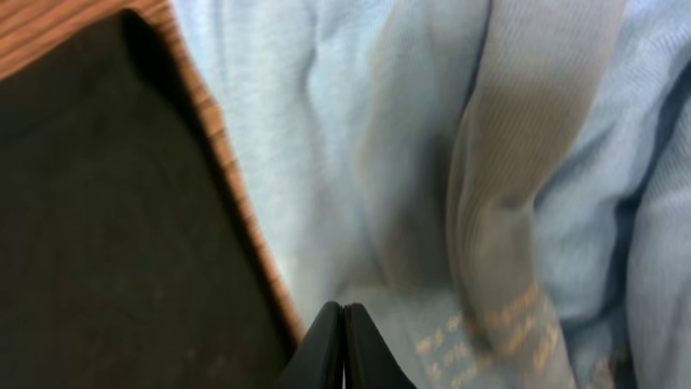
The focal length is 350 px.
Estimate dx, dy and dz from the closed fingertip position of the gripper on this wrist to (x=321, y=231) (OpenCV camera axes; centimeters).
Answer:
(-0.7, -2.2, 1.7)

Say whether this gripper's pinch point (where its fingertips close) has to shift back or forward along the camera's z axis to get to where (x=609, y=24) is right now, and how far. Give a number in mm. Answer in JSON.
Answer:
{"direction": "back", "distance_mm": 17}

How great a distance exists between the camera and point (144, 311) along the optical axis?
0.132 m

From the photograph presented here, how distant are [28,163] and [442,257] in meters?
0.153

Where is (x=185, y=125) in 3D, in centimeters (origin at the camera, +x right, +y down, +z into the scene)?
(-5.4, -2.3, 11.9)

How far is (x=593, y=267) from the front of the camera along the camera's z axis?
9.4cm

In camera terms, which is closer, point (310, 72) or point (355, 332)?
point (355, 332)

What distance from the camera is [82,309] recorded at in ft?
0.447

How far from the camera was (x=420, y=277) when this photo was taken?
0.345 ft

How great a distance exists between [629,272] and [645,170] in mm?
27

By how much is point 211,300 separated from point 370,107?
0.089m

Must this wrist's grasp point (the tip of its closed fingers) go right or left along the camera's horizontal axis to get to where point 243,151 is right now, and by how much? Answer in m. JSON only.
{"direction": "left", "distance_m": 0.032}

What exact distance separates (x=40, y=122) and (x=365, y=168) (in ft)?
0.396

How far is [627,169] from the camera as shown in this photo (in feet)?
0.285

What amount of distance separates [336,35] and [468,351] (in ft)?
0.337

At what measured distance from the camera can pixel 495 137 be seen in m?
0.083

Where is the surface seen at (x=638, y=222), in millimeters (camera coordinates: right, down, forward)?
(76, 7, 88)

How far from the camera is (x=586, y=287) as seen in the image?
96 millimetres

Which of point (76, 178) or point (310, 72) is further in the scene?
point (76, 178)

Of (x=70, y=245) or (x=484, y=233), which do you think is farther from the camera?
(x=70, y=245)

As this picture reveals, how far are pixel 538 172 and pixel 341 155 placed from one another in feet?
0.173

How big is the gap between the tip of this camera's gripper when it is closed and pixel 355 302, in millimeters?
20

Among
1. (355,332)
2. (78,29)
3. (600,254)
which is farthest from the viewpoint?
(78,29)

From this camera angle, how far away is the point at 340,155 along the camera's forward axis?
106 millimetres

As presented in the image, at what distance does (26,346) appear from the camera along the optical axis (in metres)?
0.143

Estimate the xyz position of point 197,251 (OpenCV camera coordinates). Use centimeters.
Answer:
(-5.2, 2.1, 12.5)

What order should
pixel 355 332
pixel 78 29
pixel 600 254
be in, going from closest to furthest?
pixel 355 332, pixel 600 254, pixel 78 29
